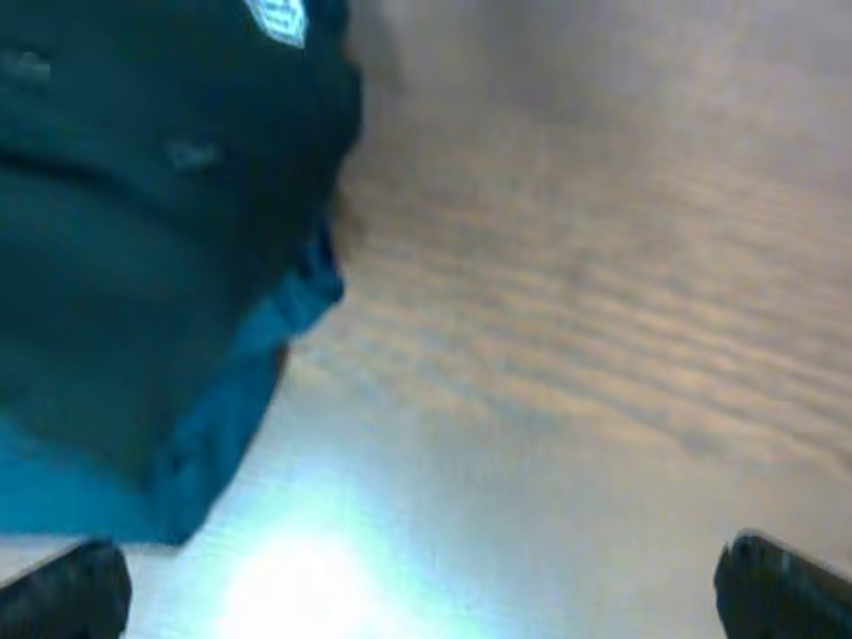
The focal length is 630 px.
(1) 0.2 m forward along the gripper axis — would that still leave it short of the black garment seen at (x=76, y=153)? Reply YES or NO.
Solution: NO
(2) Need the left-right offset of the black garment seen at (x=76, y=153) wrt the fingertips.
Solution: Close to 3.7 in left.
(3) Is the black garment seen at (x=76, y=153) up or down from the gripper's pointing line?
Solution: It's up.
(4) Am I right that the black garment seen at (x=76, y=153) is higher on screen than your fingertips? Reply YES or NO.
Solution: YES.
